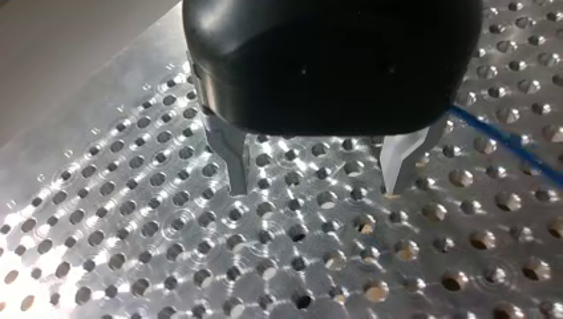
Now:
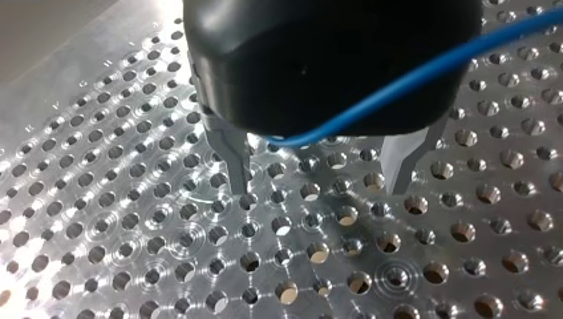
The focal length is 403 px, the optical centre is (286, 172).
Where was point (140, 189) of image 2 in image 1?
[160, 197]
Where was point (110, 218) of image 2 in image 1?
[130, 226]
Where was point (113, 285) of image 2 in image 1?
[132, 291]
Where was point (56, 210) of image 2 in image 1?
[78, 218]
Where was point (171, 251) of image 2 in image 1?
[189, 258]
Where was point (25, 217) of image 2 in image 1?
[49, 225]
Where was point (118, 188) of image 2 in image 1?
[139, 196]
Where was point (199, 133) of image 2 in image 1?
hidden
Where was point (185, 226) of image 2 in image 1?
[203, 233]
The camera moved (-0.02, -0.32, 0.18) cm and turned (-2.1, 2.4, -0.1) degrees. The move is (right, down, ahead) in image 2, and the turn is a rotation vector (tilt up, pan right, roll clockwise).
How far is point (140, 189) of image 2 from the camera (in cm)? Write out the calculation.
Same point in image 1: (160, 197)
Lens distortion: small
Corrected for the turn = (160, 197) rotated by (2.1, -2.4, 0.1) degrees = (141, 182)
Shift in y = 182 - 189 = -7 px, too small to triangulate
Depth: about 19.8 cm
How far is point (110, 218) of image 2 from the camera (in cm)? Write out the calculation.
Same point in image 1: (130, 226)
Lens distortion: small
Corrected for the turn = (130, 226) rotated by (2.1, -2.4, 0.1) degrees = (111, 212)
Shift in y = 212 - 218 = -6 px, too small to triangulate
Depth: about 19.2 cm
